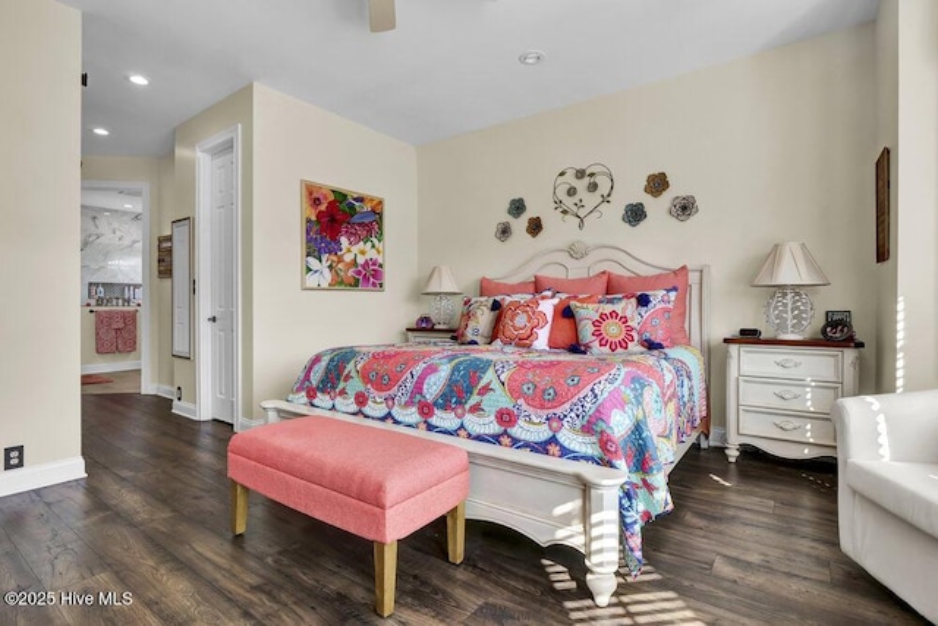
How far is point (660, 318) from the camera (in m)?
2.93
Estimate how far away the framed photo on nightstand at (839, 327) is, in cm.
284.8
